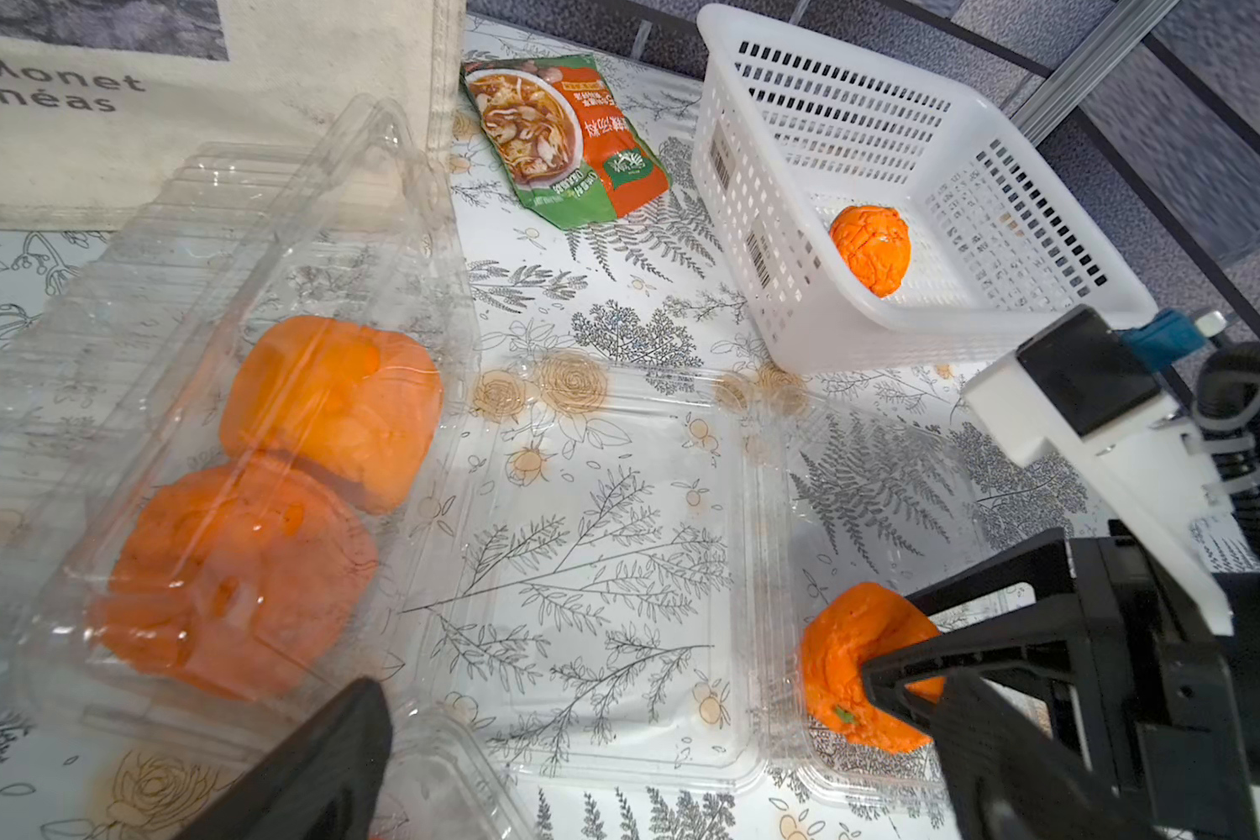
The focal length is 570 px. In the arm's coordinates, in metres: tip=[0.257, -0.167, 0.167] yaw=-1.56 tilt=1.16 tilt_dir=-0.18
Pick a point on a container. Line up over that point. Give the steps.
Container: at (583, 610)
Going straight down, the gripper lands at: (489, 776)
Gap right in the image ≈ 0.031 m
Gap up in the image ≈ 0.059 m
Image right, in the arm's axes = (cos(yaw), sin(yaw)) = (cos(-1.56), sin(-1.56)) = (0.011, -1.000)
Image up, in the arm's axes = (-sin(yaw), cos(yaw)) = (1.000, 0.011)
Move = gap right · image right + gap up · image up = 0.031 · (0.011, -1.000) + 0.059 · (1.000, 0.011) = (0.059, -0.030) m
New position = tip + move = (0.257, -0.167) + (0.059, -0.030) = (0.316, -0.197) m
Distance to move = √(0.059² + (-0.030)²) = 0.066 m
Lined up to begin with (within 0.02 m)? 0.066 ≥ 0.02, so no
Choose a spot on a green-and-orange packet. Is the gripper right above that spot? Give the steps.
Green-and-orange packet: at (577, 159)
Going straight down, the gripper lands at: (489, 776)
Gap right in the image ≈ -0.001 m
Gap up in the image ≈ 0.339 m
Image right, in the arm's axes = (cos(yaw), sin(yaw)) = (cos(-1.56), sin(-1.56)) = (0.011, -1.000)
Image up, in the arm's axes = (-sin(yaw), cos(yaw)) = (1.000, 0.011)
Move = gap right · image right + gap up · image up = -0.001 · (0.011, -1.000) + 0.339 · (1.000, 0.011) = (0.339, 0.005) m
New position = tip + move = (0.257, -0.167) + (0.339, 0.005) = (0.596, -0.162) m
Distance to move = √(0.339² + 0.005²) = 0.339 m
Lined up (within 0.02 m)? 0.339 ≥ 0.02, so no
